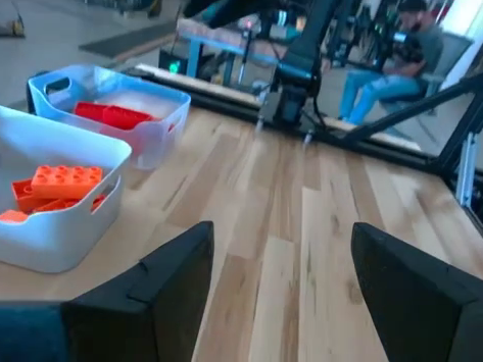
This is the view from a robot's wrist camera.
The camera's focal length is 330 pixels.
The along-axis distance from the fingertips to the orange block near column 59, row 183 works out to 8.6 inches.
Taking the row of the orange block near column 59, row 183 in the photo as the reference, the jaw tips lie below it.
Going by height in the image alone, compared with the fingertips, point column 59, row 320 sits lower.
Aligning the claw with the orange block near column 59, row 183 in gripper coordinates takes 8.5 inches to the left and 2.4 inches down.
